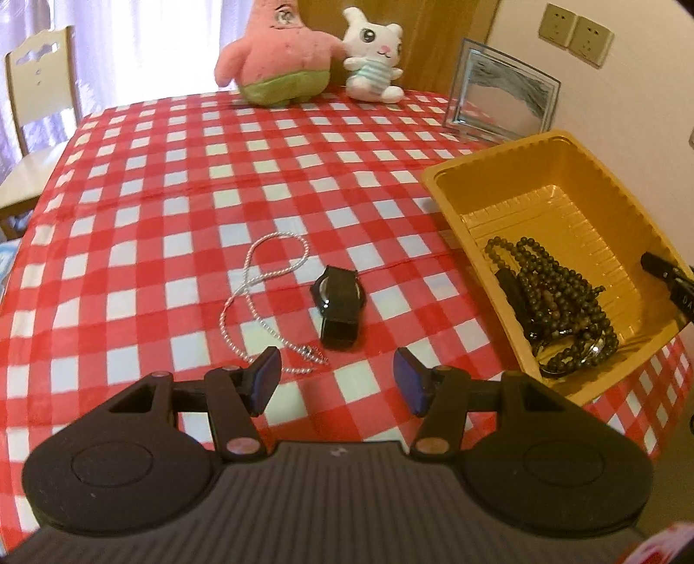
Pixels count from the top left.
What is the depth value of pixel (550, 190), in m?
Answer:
0.333 m
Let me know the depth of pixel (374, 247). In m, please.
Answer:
0.305 m
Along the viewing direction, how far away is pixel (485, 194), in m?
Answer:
0.334 m
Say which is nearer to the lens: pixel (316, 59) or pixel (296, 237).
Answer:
pixel (296, 237)
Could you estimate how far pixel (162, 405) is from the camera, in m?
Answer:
0.071 m
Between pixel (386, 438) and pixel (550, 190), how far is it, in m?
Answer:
0.346 m
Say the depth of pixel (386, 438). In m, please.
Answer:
0.194 m
